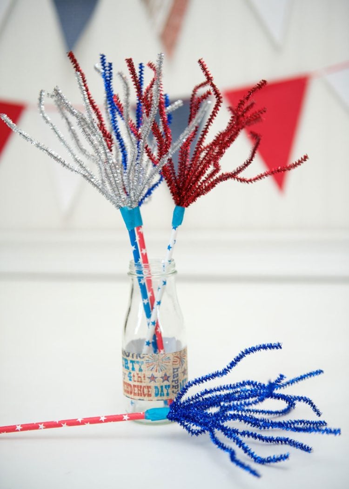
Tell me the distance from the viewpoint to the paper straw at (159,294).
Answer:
68.8 cm.
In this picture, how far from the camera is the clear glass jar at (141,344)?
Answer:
71.0 cm.
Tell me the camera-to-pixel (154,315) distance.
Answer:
68.5 cm.
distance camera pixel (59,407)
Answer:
73.5 cm.
